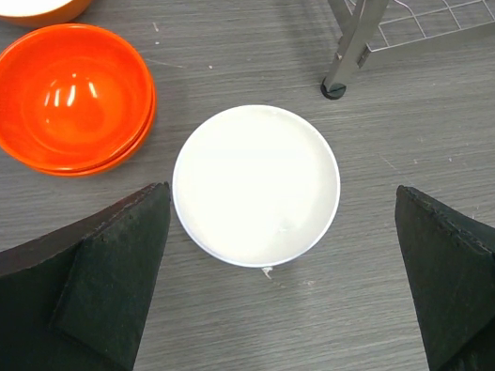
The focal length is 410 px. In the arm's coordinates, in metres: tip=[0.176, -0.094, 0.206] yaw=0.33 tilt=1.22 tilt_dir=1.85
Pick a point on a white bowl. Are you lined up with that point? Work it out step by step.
White bowl: at (255, 185)
Spot straight below the gripper: (258, 241)
Offset right in the image ≈ -0.003 m
Offset up in the image ≈ 0.039 m
Image right, in the arm's axes = (cos(yaw), sin(yaw)) = (cos(0.33), sin(0.33)) = (0.946, 0.324)
Image up, in the arm's axes = (-sin(yaw), cos(yaw)) = (-0.324, 0.946)
Move = offset right × image right + offset up × image up = -0.003 × (0.946, 0.324) + 0.039 × (-0.324, 0.946) = (-0.015, 0.036) m
New position = tip + move = (0.176, -0.094) + (-0.015, 0.036) = (0.161, -0.058) m
Distance to move = √((-0.015)² + 0.036²) = 0.039 m
Lined up (within 0.02 m)? 0.039 ≥ 0.02, so no
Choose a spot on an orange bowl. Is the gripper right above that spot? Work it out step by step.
Orange bowl: at (69, 99)
Spot straight below the gripper: (258, 241)
Offset right in the image ≈ -0.146 m
Offset up in the image ≈ 0.106 m
Image right, in the arm's axes = (cos(yaw), sin(yaw)) = (cos(0.33), sin(0.33)) = (0.946, 0.324)
Image up, in the arm's axes = (-sin(yaw), cos(yaw)) = (-0.324, 0.946)
Move = offset right × image right + offset up × image up = -0.146 × (0.946, 0.324) + 0.106 × (-0.324, 0.946) = (-0.172, 0.053) m
New position = tip + move = (0.176, -0.094) + (-0.172, 0.053) = (0.004, -0.041) m
Distance to move = √((-0.172)² + 0.053²) = 0.180 m
Lined up (within 0.02 m)? 0.180 ≥ 0.02, so no
